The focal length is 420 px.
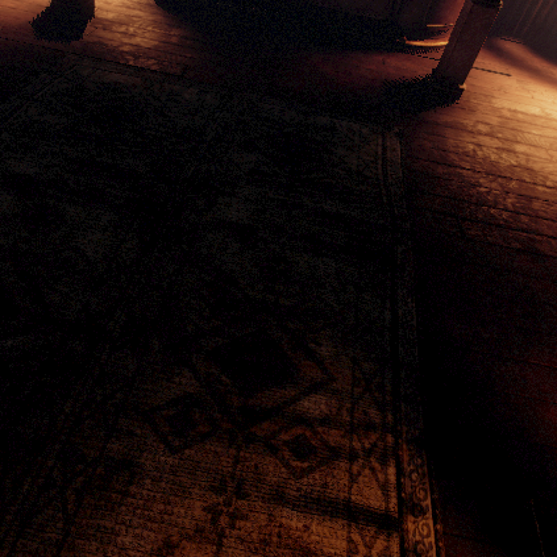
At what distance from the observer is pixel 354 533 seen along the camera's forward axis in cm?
195

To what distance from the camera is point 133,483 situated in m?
1.94

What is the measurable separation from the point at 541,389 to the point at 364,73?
3927mm

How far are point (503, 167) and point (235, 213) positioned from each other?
278cm

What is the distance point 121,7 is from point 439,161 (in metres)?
4.36

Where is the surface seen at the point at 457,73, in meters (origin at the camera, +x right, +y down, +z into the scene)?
(2.03, -2.33, 4.46)

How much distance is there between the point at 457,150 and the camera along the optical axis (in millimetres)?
4049

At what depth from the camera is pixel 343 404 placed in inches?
89.5

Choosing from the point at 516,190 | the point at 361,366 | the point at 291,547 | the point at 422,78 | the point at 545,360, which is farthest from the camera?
the point at 422,78

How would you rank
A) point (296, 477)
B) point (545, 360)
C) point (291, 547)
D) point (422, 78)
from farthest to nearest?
point (422, 78)
point (545, 360)
point (296, 477)
point (291, 547)

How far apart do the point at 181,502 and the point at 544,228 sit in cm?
338

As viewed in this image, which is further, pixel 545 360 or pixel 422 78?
pixel 422 78

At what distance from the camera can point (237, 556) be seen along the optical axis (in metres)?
1.85

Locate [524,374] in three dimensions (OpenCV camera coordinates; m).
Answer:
(1.49, 0.56, 2.60)

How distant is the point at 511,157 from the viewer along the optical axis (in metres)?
4.12

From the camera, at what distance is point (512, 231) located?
134 inches

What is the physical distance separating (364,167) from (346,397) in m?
2.08

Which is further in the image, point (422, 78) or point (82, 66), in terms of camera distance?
point (422, 78)

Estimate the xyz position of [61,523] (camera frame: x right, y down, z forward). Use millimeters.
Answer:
(-860, 953, 1830)

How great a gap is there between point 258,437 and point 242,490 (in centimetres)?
23

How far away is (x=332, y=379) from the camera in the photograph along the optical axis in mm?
2347

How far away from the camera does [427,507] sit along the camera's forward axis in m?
2.07

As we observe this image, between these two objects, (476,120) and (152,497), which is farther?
(476,120)
